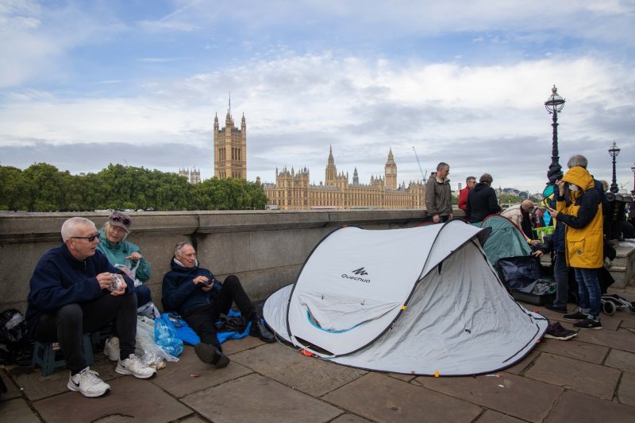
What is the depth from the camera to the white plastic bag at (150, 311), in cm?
466.0
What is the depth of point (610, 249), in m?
6.46
